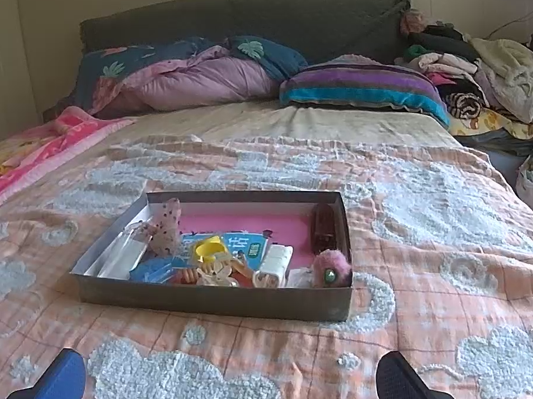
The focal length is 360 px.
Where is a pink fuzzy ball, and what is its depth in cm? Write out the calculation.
Position in the image: (333, 270)
Edges: (312, 267), (350, 267)
Apparent size = 350 - 312 = 38 px
Real size: about 3.7 cm
Distance from the camera = focal length * real size / apparent size = 360 * 3.7 / 38 = 35.1 cm
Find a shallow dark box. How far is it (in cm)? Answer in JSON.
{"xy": [241, 302], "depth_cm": 33.9}
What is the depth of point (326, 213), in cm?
49.3
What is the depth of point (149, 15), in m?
1.958
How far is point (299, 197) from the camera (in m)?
0.510
